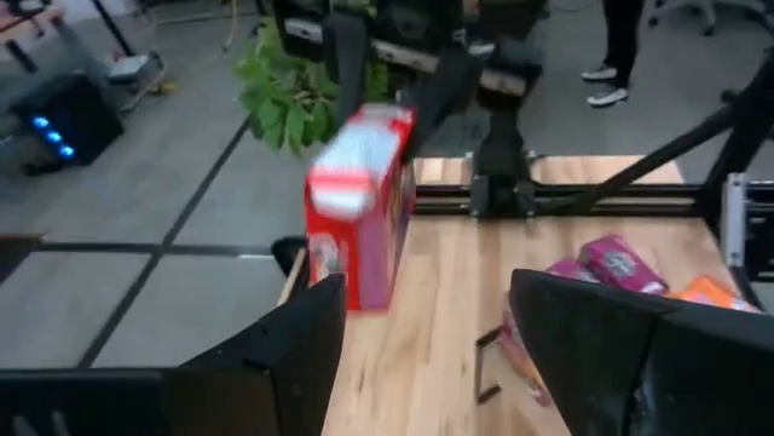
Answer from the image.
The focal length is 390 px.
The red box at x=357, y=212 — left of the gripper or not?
yes
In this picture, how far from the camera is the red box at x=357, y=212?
16.5 centimeters
